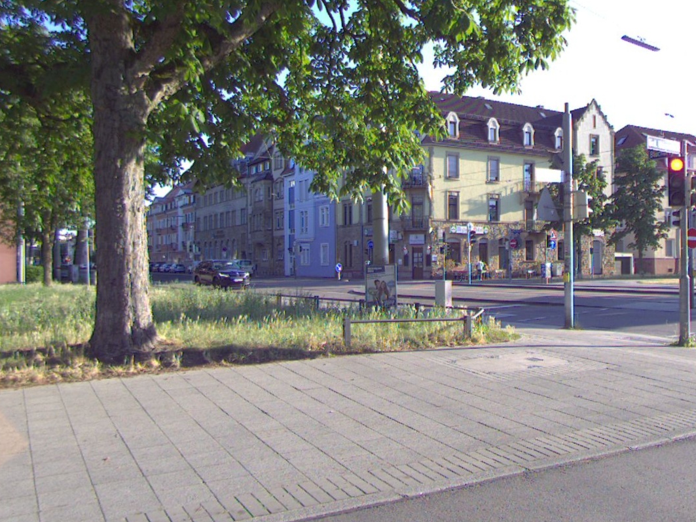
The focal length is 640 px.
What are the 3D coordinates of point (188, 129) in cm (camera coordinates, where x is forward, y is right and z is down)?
(919, -219, -176)

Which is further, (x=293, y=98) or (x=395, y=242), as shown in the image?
(x=395, y=242)

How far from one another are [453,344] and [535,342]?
1.46 metres

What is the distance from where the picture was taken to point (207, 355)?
8078 millimetres

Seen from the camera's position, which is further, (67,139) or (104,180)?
(67,139)

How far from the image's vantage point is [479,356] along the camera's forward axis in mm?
8341

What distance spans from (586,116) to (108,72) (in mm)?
63102

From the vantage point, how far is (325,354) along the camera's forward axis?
838 cm

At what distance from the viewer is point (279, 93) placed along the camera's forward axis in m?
11.2

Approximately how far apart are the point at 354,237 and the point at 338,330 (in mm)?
53281

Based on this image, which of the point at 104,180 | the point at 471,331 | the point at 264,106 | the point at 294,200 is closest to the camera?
the point at 104,180

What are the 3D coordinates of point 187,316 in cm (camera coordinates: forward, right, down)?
(1277, -302, 100)

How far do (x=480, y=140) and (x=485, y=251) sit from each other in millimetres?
9732

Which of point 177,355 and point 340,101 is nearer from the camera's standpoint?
point 177,355

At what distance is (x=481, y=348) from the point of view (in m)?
8.93

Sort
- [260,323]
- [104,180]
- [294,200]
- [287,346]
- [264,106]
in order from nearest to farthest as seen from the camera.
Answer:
[104,180], [287,346], [260,323], [264,106], [294,200]

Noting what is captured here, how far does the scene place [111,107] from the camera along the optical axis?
7880mm

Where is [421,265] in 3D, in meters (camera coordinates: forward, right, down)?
(55.31, 6.47, 0.40)

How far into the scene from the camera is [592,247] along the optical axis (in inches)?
2520

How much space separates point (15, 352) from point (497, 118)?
187 ft

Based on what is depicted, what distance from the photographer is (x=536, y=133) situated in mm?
61732

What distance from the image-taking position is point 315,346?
8.72 meters

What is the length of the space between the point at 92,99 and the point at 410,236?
159ft
